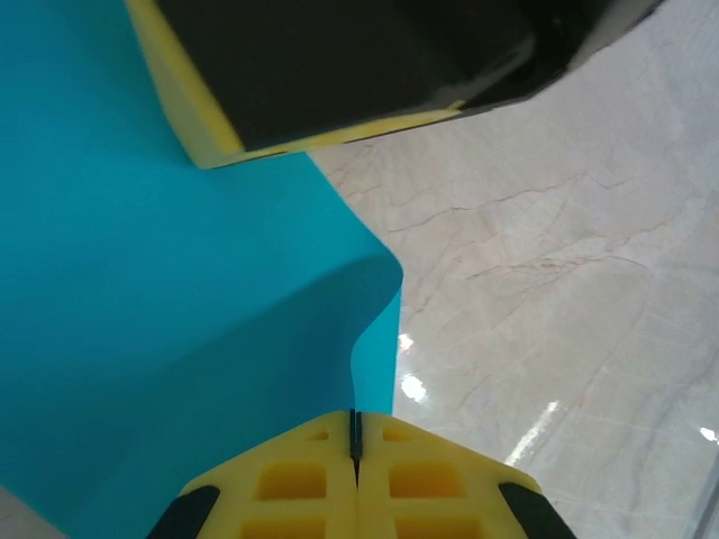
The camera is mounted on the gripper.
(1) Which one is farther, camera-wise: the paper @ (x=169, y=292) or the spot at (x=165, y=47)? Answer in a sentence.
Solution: Of the paper @ (x=169, y=292) and the spot at (x=165, y=47), the one sitting further away is the paper @ (x=169, y=292).
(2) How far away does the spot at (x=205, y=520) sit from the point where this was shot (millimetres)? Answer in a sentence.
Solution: From the viewpoint of this photo, the spot at (x=205, y=520) is 55 mm away.
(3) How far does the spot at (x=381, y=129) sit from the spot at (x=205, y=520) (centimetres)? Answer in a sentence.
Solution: Between the spot at (x=205, y=520) and the spot at (x=381, y=129), the distance is 7.2 cm.
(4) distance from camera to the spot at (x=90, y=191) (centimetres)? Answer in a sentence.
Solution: Along the camera's viewing axis, the spot at (x=90, y=191) is 9.9 cm out.
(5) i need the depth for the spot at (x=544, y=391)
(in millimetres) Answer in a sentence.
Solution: The distance between the lens and the spot at (x=544, y=391) is 163 mm.
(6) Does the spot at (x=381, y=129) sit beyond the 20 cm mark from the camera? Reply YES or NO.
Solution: NO
